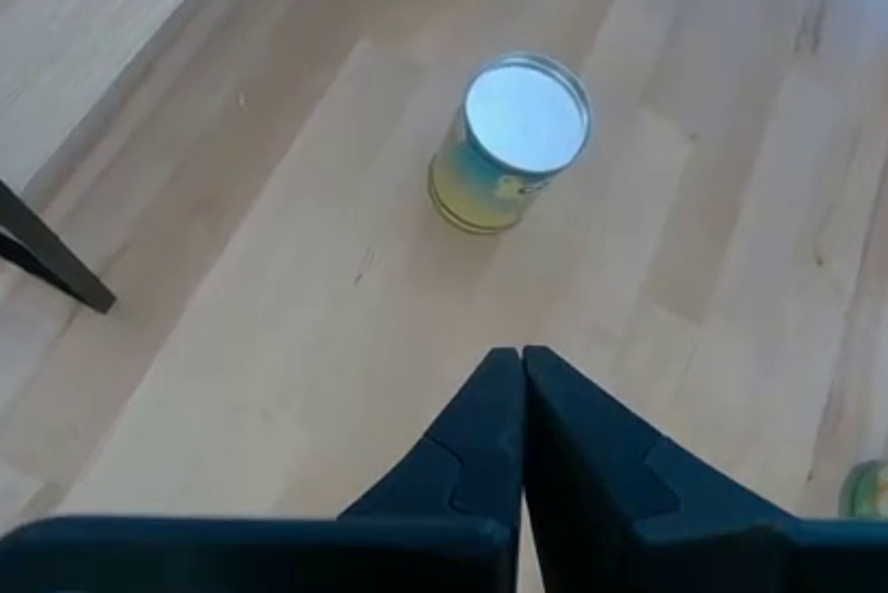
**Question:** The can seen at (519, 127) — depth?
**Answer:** Approximately 35.8 centimeters

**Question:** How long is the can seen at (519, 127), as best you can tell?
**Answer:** Approximately 11.2 centimeters

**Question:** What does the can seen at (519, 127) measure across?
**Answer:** Approximately 5.8 centimeters

